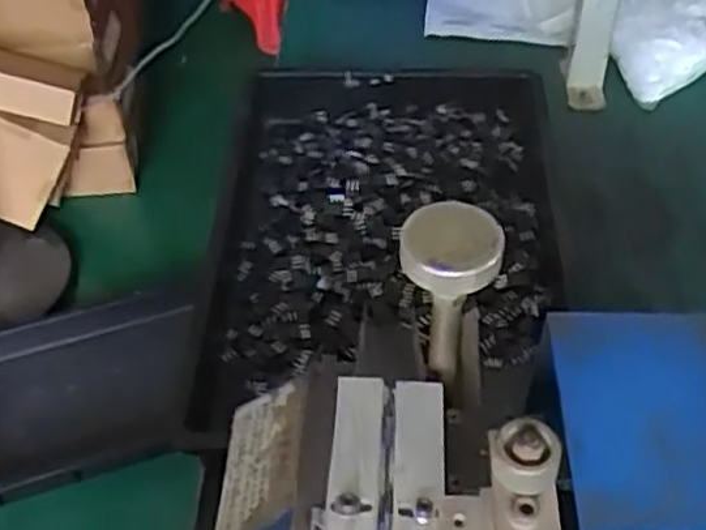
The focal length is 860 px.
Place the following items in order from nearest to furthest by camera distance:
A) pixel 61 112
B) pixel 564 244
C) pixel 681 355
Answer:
1. pixel 681 355
2. pixel 564 244
3. pixel 61 112

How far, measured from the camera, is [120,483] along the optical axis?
147.8cm

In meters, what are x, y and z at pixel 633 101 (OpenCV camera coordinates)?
(0.398, -0.232, 1.217)

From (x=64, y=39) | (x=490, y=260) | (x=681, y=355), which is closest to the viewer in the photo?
(x=490, y=260)

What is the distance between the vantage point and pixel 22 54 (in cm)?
183.9

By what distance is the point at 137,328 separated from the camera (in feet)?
5.912

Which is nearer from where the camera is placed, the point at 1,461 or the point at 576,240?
the point at 576,240

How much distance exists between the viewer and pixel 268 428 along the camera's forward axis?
0.627m

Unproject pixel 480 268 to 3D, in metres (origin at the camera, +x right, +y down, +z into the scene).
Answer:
(0.059, 0.002, 0.399)

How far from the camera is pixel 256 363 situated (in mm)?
867

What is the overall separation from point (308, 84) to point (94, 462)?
0.821 metres

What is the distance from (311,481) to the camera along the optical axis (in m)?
0.555

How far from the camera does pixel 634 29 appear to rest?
1260 millimetres

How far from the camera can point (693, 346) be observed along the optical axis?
45.5 centimetres

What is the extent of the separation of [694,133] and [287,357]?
0.642 metres

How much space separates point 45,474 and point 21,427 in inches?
6.14

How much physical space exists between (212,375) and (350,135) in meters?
0.389

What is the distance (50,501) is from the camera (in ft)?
4.973

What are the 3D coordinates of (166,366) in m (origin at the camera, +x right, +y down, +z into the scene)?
(-0.385, 0.209, 1.787)

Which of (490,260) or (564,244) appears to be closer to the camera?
(490,260)

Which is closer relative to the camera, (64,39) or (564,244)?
(564,244)

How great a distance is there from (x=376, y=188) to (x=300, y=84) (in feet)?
0.636

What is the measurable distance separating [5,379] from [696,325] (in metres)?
1.574
